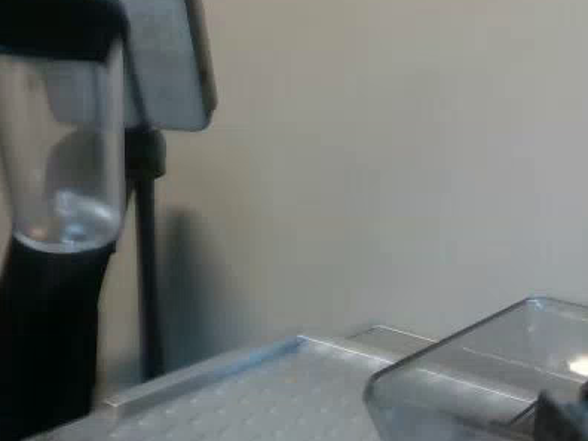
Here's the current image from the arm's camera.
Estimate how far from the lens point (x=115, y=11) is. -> 30.8 centimeters.
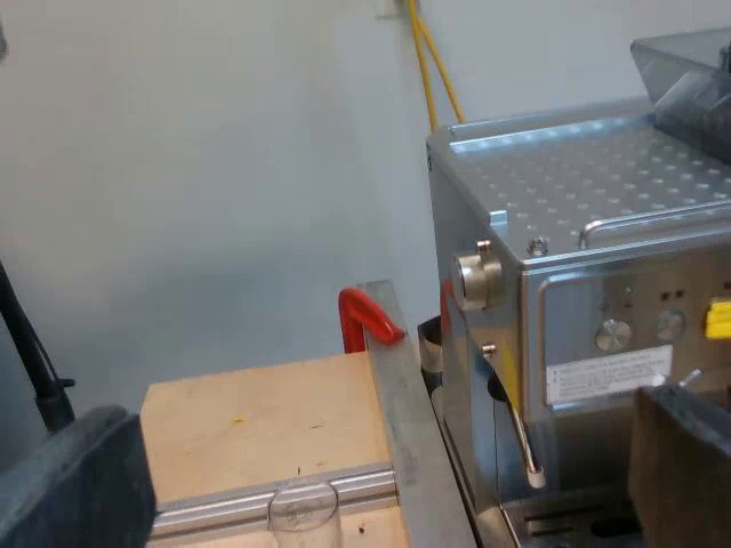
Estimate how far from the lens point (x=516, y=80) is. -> 123.5 centimeters.
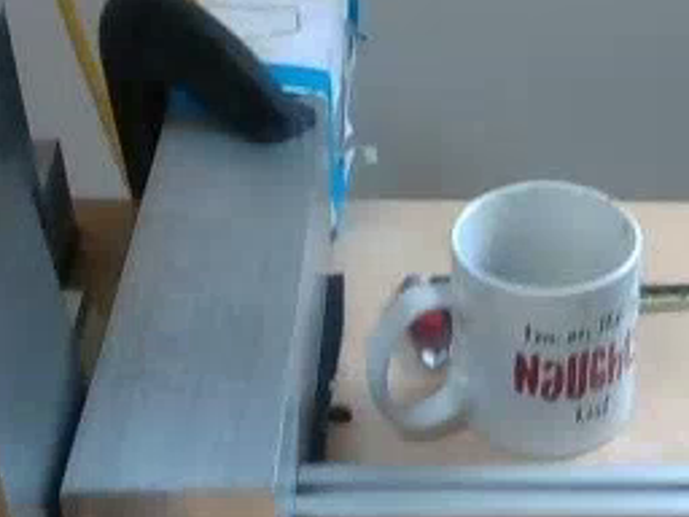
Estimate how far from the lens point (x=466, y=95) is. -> 141.4 centimeters.
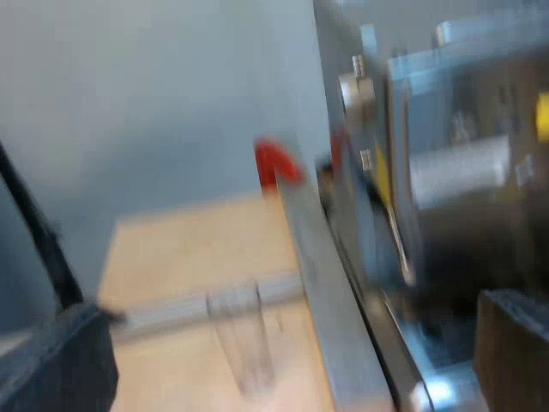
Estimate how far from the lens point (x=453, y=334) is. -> 49.0 centimeters.
